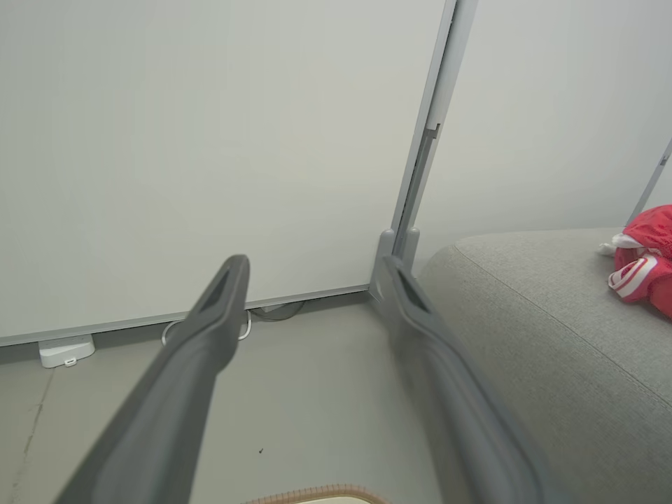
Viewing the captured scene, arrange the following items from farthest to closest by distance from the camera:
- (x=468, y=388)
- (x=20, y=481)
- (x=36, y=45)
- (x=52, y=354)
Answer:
(x=52, y=354) > (x=20, y=481) > (x=36, y=45) > (x=468, y=388)

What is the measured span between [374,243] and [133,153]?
0.55 metres

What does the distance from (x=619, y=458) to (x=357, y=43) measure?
0.68 metres

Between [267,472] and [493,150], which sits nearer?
[267,472]

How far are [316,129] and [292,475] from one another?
0.60 metres

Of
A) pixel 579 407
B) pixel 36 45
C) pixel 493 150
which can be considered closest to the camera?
pixel 579 407

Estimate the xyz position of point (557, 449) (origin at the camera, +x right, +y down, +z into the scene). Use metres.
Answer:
(0.254, 0.227, 0.395)

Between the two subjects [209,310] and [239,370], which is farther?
[239,370]

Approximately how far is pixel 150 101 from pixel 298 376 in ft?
1.88

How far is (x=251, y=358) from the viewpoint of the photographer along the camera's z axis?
73.6 centimetres

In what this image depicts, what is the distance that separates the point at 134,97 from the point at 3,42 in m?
0.17

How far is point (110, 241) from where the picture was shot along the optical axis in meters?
0.58

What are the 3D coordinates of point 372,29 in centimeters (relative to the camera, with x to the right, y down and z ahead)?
(6.5, -40.1, 59.9)

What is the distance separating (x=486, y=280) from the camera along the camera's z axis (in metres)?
0.52

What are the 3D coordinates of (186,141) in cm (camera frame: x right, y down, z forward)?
(-25.1, -18.6, 55.8)

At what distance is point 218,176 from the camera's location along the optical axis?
609 millimetres

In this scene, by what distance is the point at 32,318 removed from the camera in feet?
1.92

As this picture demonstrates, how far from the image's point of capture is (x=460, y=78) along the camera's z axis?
72.3 cm

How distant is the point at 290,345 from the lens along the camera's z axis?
78.8cm

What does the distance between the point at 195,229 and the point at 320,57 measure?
1.272 feet

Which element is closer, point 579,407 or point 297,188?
point 579,407

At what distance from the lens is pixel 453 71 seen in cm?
71.2

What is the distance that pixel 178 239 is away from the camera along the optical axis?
632mm
